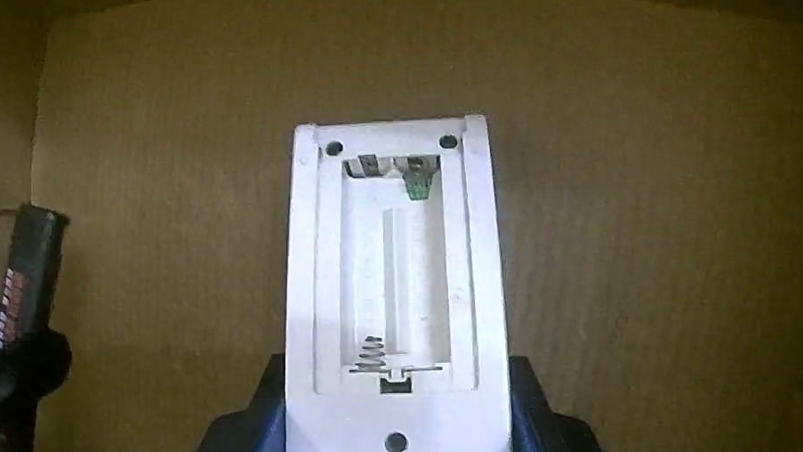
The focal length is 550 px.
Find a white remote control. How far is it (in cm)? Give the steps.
Pixel: (395, 344)
Edges: (286, 398), (508, 393)
Size in the image = sqrt((508 - 286)^2 + (398 - 393)^2) = 222 px
Actual size ≈ 4.4 cm
Depth = focal length * actual size / size in the image = 550 * 4.4 / 222 = 10.9 cm
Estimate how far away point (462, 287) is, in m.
0.110
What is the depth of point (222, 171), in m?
0.150
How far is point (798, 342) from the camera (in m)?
0.111
